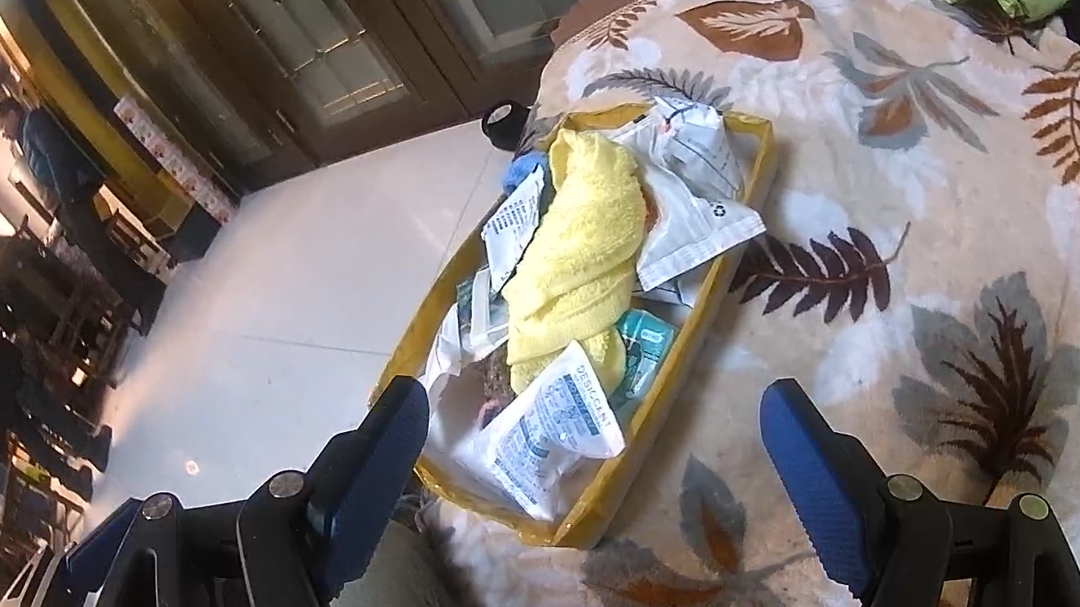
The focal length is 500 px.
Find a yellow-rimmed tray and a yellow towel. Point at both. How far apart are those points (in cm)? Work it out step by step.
Yellow-rimmed tray: at (704, 303), depth ≈ 25.6 cm
Yellow towel: at (577, 254), depth ≈ 26.4 cm
Offset across the image ≈ 7.1 cm
Depth offset = 26.4 − 25.6 = 0.8 cm
Distance = √(offset across the image² + depth offset²) = √(7.1² + 0.8²) = 7.1 cm
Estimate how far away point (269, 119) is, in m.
1.684
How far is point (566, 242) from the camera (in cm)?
26.6
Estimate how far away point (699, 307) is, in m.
0.254
